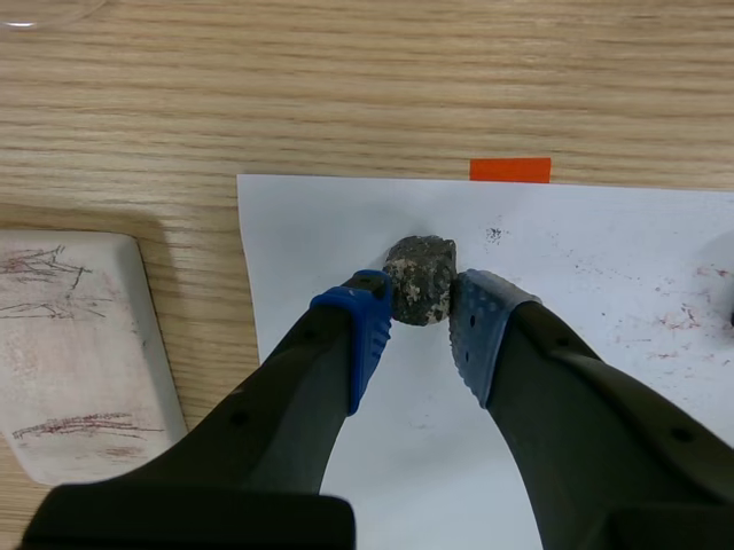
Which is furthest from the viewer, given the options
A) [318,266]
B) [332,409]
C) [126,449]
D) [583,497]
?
[126,449]

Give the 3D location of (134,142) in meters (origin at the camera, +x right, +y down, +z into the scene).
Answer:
(-0.063, -0.038, 0.119)

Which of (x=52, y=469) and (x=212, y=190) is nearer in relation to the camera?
(x=212, y=190)

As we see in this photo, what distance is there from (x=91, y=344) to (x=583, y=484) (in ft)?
0.443

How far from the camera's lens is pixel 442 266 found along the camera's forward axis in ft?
0.443

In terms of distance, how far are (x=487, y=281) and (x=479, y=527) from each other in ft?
0.376

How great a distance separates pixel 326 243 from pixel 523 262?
0.184 feet

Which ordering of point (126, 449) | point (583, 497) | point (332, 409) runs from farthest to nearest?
point (126, 449) > point (332, 409) > point (583, 497)

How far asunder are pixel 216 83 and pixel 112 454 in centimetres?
12.9

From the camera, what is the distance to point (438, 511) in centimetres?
18.0

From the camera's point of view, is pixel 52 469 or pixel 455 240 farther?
pixel 52 469

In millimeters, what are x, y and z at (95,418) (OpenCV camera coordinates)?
(-91, 45, 148)

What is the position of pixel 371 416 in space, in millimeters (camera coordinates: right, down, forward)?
(0, 47, 158)

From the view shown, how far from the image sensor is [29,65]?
0.112 meters

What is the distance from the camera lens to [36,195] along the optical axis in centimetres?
12.8

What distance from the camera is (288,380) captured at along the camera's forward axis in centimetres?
9.0

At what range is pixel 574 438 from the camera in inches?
3.59

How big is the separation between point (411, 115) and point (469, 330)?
0.062 meters

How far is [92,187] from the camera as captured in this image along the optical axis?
0.126 meters

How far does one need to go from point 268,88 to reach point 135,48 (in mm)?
33

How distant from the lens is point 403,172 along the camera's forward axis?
11.8 cm

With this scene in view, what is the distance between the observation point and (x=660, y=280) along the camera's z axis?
5.00 inches

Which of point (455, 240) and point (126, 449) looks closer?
point (455, 240)
